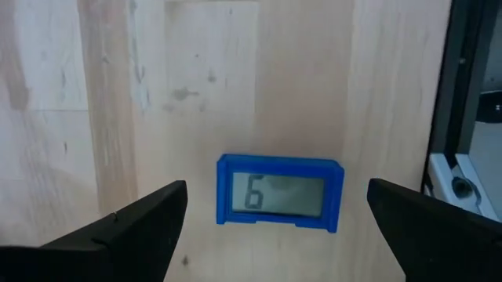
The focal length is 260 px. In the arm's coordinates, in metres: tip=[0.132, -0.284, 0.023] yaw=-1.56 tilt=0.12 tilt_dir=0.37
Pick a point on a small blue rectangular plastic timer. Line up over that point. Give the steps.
Small blue rectangular plastic timer: pixel (279, 193)
Spot straight below the gripper: (275, 173)
Error right in the image ≈ 0.003 m
Error up in the image ≈ -0.011 m
Image right, in the arm's axes = (cos(yaw), sin(yaw)) = (cos(-1.56), sin(-1.56)) = (0.011, -1.000)
Image up, in the arm's axes = (-sin(yaw), cos(yaw)) = (1.000, 0.011)
Move = error right * image right + error up * image up = 0.003 * (0.011, -1.000) + (-0.011) * (1.000, 0.011) = (-0.011, -0.003) m
Goal = tip + move = (0.132, -0.284) + (-0.011, -0.003) = (0.121, -0.287) m
Distance to move = sqrt((-0.011)^2 + (-0.003)^2) = 0.011 m
Lined up already (within 0.02 m)? 0.011 < 0.02, so yes
